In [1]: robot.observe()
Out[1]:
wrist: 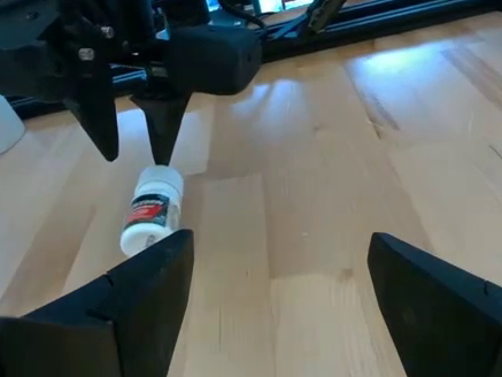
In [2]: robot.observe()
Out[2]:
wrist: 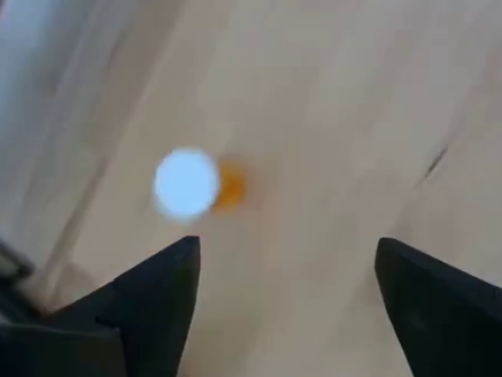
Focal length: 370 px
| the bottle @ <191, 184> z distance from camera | 24 cm |
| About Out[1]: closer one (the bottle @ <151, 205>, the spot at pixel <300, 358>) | the spot at pixel <300, 358> |
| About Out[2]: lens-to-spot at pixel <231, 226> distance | 30 cm |
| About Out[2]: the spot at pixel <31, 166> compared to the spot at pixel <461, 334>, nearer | the spot at pixel <461, 334> |
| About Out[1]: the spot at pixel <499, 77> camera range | 35 cm |
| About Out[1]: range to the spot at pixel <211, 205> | 30 cm |
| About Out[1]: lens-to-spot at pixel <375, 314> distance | 20 cm |
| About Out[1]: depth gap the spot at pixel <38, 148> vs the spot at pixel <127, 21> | 22 cm |
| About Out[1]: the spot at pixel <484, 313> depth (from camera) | 6 cm |
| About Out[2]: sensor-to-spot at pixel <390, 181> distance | 26 cm |
